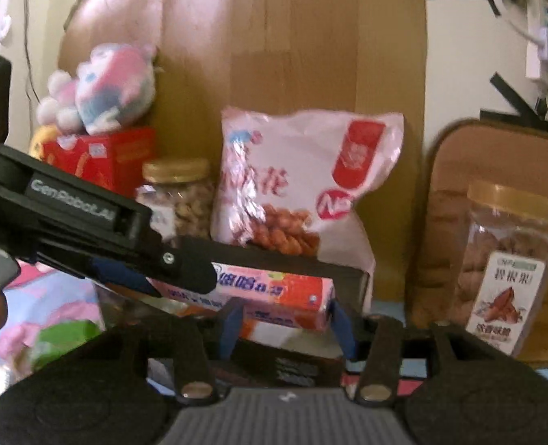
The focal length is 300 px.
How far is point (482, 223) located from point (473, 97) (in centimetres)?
19.2

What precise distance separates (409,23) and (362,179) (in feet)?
0.698

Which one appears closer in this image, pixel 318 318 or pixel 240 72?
pixel 318 318

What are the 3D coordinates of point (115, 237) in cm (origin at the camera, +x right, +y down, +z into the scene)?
(-6.3, 0.5, 10.9)

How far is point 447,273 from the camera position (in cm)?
33.3

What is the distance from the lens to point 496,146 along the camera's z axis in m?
0.274

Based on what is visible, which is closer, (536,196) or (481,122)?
(536,196)

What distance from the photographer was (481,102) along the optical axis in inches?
11.04

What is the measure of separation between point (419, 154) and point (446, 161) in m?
0.035

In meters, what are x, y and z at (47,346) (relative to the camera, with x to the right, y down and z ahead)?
(-0.208, 0.109, 0.199)

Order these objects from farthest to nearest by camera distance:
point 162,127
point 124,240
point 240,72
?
point 162,127
point 240,72
point 124,240

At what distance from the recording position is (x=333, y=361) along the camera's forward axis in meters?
0.141

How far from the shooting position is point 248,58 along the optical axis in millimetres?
371

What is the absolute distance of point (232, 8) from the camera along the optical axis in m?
0.355

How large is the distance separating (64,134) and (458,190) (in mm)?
574

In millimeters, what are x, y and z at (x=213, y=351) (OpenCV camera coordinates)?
(-18, 39, 84)

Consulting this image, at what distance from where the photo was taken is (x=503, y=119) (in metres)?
0.272

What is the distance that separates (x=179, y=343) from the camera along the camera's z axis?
0.075 meters

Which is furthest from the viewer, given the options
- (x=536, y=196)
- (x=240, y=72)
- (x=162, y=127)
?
(x=162, y=127)

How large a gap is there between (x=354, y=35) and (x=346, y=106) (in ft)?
0.316

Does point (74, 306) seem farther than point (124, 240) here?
Yes

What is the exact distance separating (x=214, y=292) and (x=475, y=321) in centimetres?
20.6

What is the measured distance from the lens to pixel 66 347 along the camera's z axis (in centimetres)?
20.2
